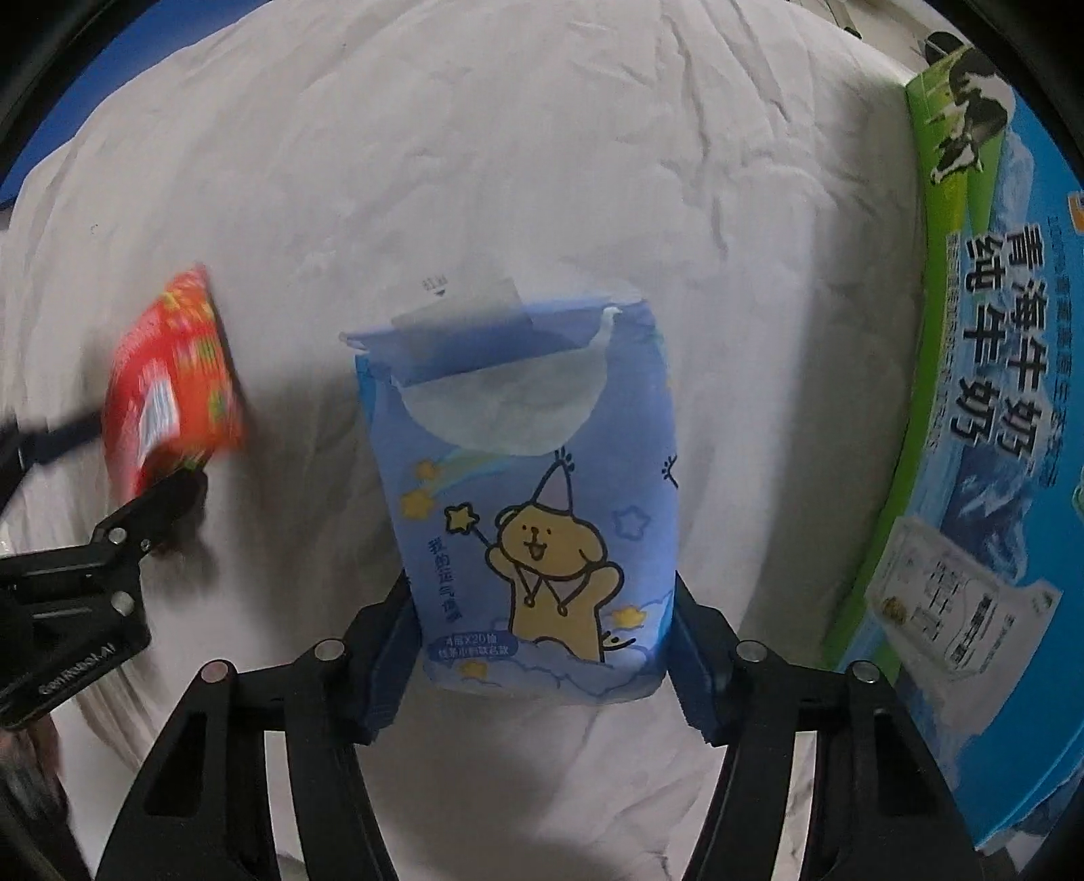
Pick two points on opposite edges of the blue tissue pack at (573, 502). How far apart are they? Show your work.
Physical span ≈ 6.1 cm
Opposite edges: (394, 529), (676, 487)
Span in pixels = √((676 − 394)² + (529 − 487)²) = 285 px
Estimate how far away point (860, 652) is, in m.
0.110
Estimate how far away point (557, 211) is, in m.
0.110
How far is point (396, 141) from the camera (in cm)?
10.7
